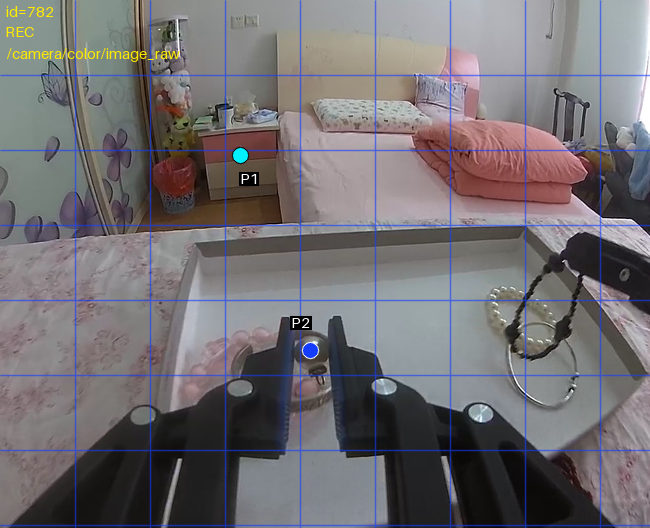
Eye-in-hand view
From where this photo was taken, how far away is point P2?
0.118 meters.
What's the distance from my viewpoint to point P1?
1.712 meters.
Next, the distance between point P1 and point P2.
1.788 meters.
